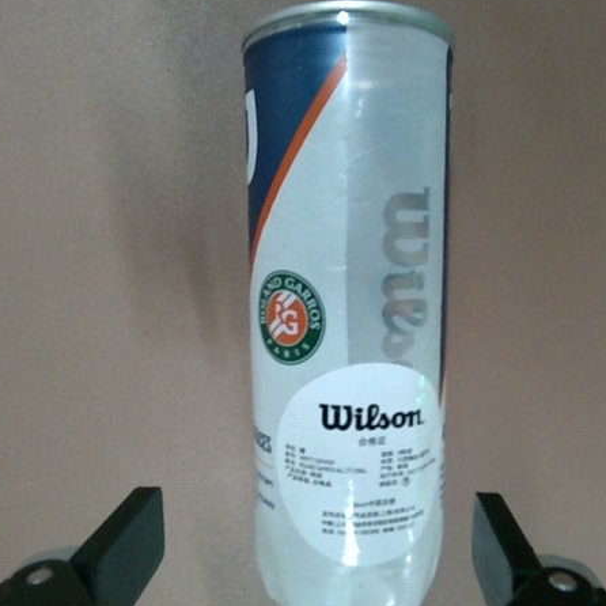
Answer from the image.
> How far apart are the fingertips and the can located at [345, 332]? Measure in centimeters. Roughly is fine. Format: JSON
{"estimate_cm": 6}
